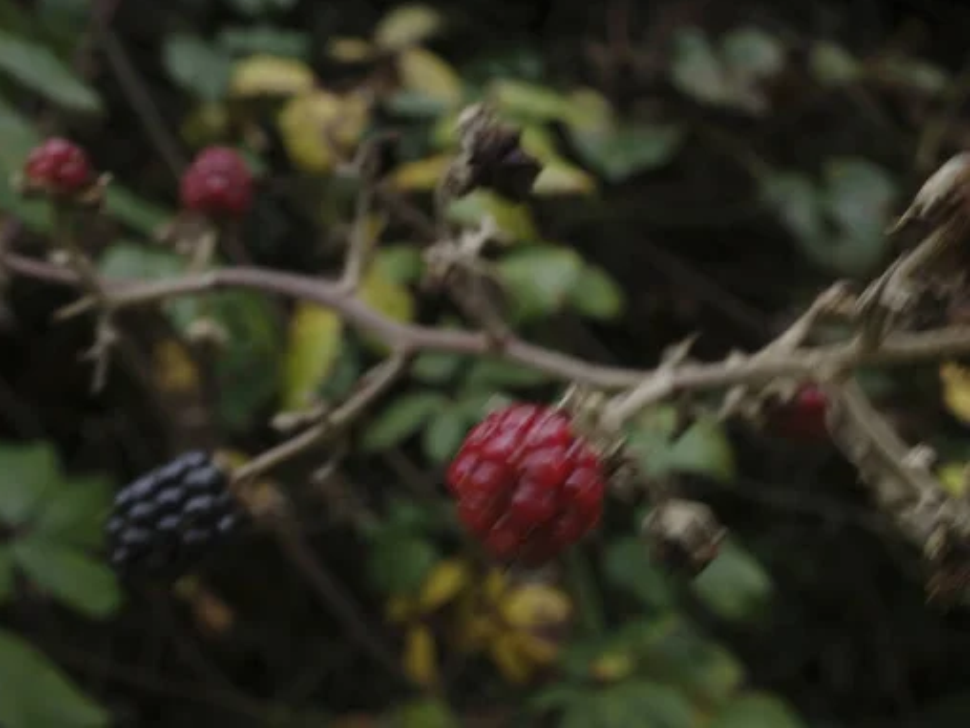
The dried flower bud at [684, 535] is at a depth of 22 cm.
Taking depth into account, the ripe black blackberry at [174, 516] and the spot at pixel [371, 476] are 19 cm apart.
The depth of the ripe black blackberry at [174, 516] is 26 cm.
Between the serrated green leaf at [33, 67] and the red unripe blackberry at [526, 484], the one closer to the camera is the red unripe blackberry.
